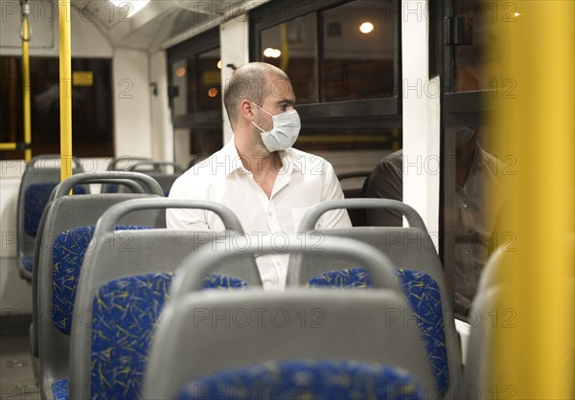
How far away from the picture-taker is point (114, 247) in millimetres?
2061

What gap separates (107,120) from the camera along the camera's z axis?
6.75 metres

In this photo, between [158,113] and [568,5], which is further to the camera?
[158,113]

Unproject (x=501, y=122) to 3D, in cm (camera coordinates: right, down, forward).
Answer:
(28, -10, 108)

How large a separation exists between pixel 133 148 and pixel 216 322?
5.81 m

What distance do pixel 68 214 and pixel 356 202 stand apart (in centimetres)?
124

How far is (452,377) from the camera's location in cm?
227

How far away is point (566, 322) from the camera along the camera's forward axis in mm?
1074

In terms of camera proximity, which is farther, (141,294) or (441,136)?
(441,136)

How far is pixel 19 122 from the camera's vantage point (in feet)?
20.6

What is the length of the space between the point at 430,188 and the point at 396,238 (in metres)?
0.83

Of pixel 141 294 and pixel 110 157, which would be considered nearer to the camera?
pixel 141 294

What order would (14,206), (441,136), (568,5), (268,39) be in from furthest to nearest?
(14,206) > (268,39) > (441,136) > (568,5)

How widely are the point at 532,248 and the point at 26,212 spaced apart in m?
5.16

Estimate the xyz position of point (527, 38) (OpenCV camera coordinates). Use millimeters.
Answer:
(309, -208, 1059)

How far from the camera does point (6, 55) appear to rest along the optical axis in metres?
6.16

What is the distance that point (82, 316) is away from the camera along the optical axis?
2.07 meters

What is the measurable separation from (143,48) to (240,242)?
5.53m

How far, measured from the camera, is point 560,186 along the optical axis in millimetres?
1059

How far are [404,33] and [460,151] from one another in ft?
1.66

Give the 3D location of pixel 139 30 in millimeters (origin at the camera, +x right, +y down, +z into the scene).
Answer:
(-1051, -1207, 5840)

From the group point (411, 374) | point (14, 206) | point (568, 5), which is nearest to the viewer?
point (568, 5)

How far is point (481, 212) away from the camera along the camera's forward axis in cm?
288
